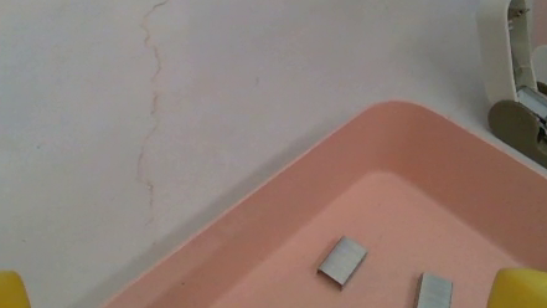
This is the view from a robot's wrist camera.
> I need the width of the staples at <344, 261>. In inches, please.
Somewhere near 0.5 in.
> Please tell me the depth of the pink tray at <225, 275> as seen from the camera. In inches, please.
Depth: 7.5 in.
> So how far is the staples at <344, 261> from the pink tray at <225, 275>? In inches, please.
Best guess: 2.0 in.
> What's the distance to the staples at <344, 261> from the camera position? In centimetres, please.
About 20.4 cm.
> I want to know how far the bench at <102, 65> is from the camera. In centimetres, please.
The camera is 30.4 cm from the bench at <102, 65>.
